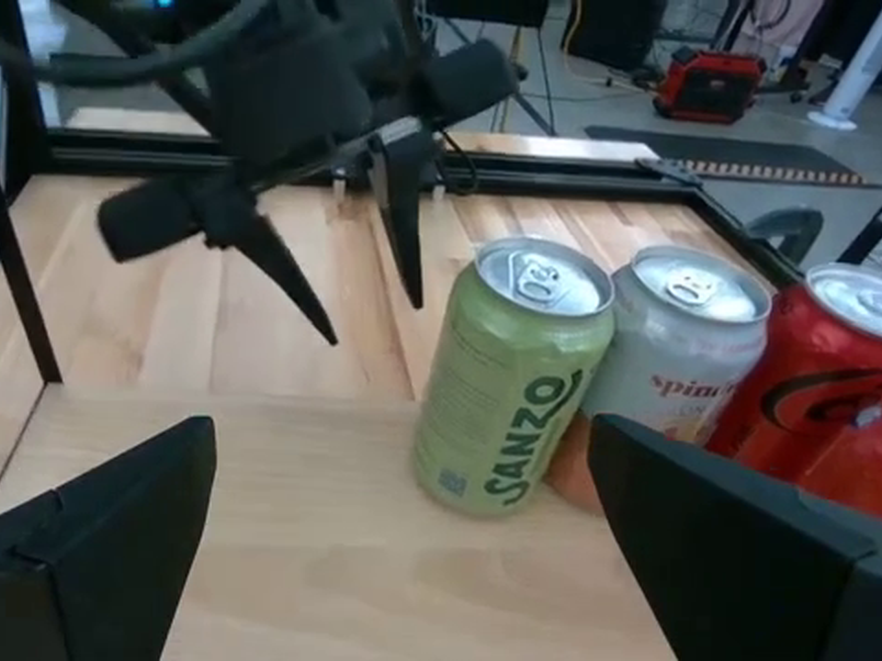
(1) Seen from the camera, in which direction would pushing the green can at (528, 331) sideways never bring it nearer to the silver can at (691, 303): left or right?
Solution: left
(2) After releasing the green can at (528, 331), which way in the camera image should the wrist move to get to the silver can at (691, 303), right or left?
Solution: right
